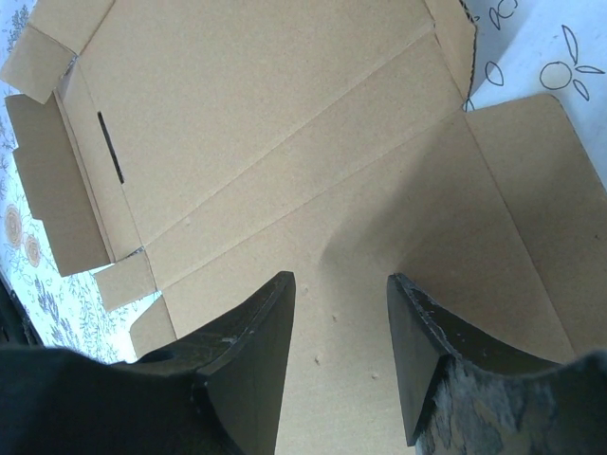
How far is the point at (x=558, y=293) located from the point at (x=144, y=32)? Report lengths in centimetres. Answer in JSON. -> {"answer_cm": 23.5}
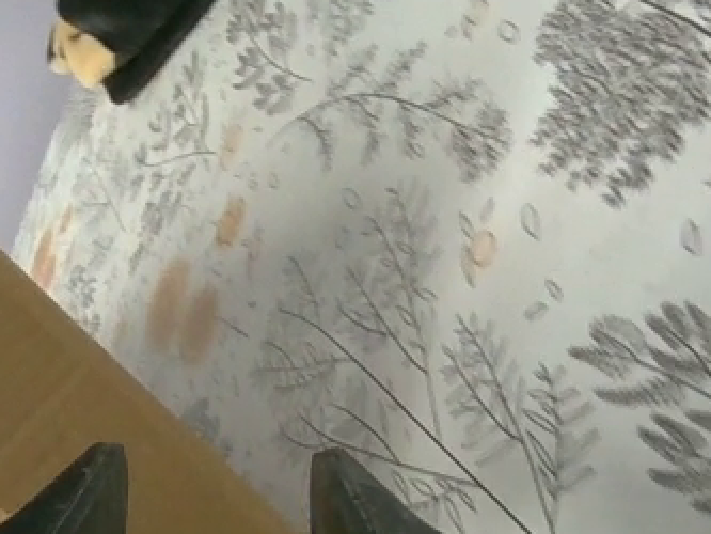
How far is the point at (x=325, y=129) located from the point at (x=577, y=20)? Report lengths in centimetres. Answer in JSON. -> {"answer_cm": 10.2}
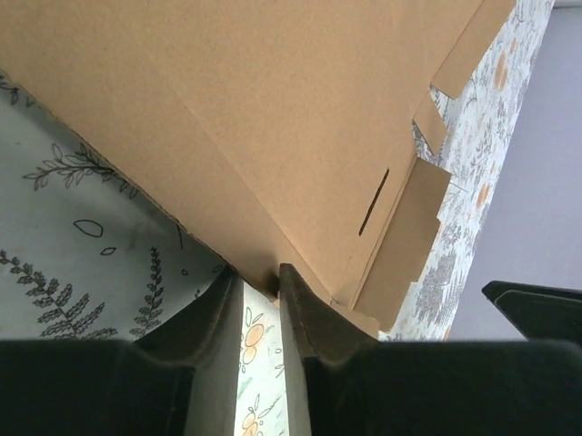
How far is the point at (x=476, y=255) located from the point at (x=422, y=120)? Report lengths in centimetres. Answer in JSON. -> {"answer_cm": 51.4}
